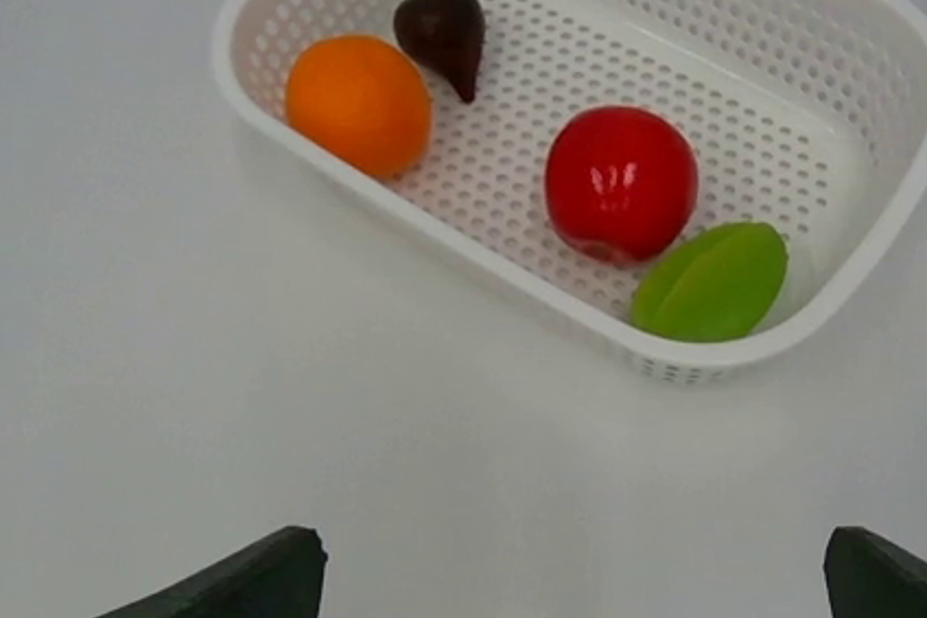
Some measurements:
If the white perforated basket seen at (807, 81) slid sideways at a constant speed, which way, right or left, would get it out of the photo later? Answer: Left.
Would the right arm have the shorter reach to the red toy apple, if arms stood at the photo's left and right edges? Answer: Yes.
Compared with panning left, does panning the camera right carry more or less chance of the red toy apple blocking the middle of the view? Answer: More.
